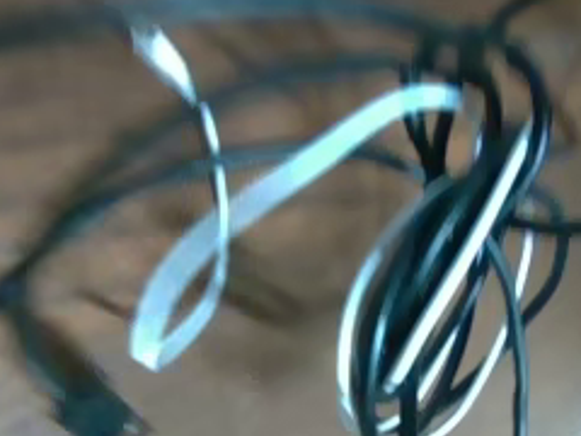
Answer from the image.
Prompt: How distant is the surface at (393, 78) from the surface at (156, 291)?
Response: roughly 141 millimetres

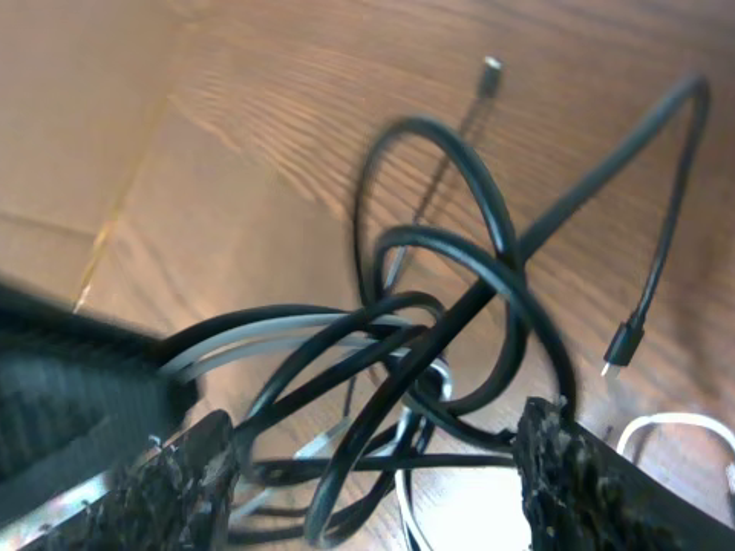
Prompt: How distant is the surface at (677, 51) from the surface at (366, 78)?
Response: roughly 259 millimetres

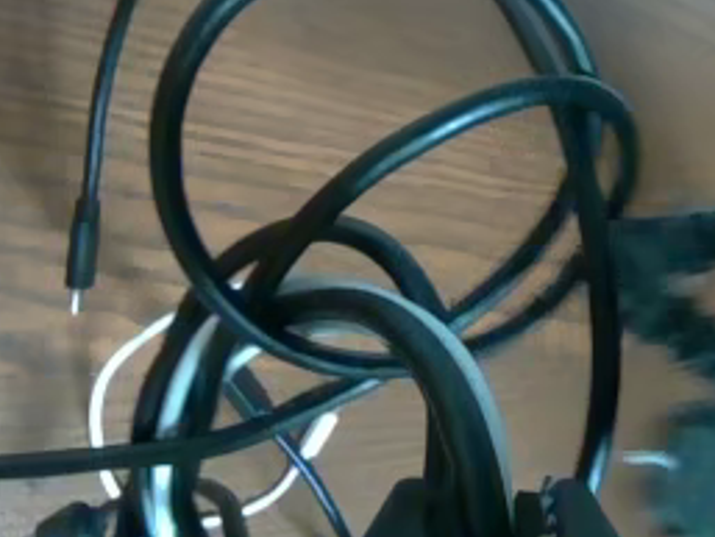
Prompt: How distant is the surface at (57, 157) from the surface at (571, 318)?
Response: roughly 260 millimetres

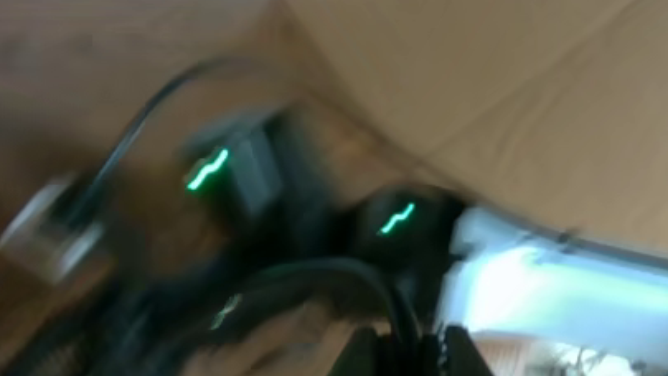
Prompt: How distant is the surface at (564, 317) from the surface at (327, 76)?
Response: roughly 754 millimetres

